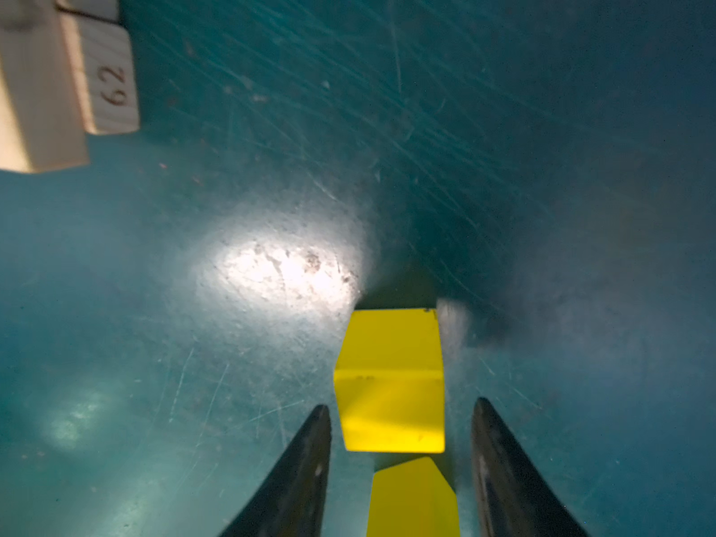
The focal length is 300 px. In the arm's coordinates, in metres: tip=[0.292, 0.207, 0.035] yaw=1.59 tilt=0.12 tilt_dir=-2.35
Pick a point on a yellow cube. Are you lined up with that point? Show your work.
Yellow cube: at (391, 381)
Where the gripper would land: (390, 418)
Error right in the picture ≈ 0.000 m
Error up in the picture ≈ 0.019 m
Picture right, in the arm's axes = (cos(yaw), sin(yaw)) = (cos(1.59), sin(1.59)) = (-0.019, 1.000)
Picture up, in the arm's axes = (-sin(yaw), cos(yaw)) = (-1.000, -0.019)
Move = error right × picture right + error up × picture up = 0.000 × (-0.019, 1.000) + 0.019 × (-1.000, -0.019) = (-0.019, 0.000) m
Target = tip + move = (0.292, 0.207) + (-0.019, 0.000) = (0.273, 0.207) m
Distance to move = √((-0.019)² + 0.000²) = 0.019 m
Lined up (within 0.02 m)? 0.019 < 0.02, so yes
